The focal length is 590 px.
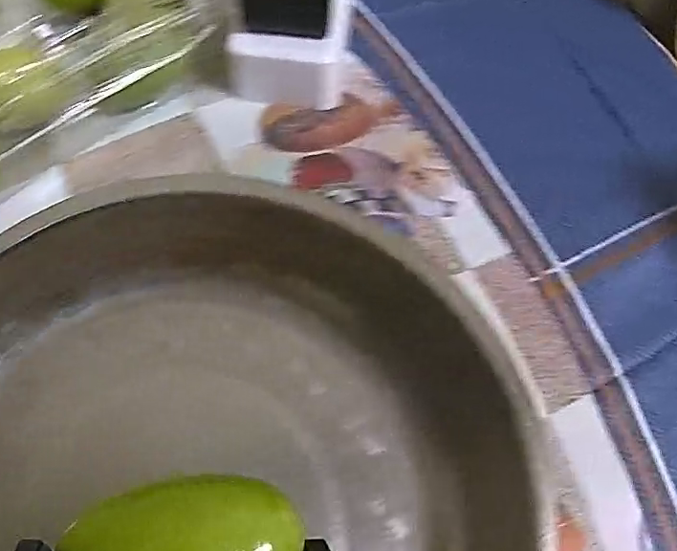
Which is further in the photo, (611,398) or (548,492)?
(611,398)

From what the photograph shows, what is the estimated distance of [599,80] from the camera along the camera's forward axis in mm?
294

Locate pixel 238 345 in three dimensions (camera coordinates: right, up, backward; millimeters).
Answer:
(-35, -25, -204)

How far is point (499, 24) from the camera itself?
12.15 inches

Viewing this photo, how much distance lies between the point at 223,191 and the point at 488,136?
13.2cm

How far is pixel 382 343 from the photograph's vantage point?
0.200 m

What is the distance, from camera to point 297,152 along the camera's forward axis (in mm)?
250

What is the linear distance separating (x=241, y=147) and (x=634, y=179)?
7.39 inches

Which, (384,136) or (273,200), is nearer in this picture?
(273,200)

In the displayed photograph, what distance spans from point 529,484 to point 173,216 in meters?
0.146

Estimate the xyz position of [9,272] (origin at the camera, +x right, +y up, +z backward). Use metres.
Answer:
(-0.115, 0.005, -0.184)

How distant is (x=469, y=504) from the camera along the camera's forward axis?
176 mm

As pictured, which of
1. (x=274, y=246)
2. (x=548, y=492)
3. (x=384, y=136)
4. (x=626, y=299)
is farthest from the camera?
(x=384, y=136)

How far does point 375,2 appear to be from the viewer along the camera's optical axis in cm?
30.9

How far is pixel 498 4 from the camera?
32.0 cm

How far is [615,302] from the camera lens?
0.227 metres

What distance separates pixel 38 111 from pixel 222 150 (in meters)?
0.081

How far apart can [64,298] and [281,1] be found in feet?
0.492

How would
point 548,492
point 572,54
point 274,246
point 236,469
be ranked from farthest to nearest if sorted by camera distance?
point 572,54
point 274,246
point 236,469
point 548,492

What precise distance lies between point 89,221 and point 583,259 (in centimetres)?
19.5

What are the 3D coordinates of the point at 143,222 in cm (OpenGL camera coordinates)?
(-6.8, 2.0, -20.0)

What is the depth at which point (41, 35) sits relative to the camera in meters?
0.288
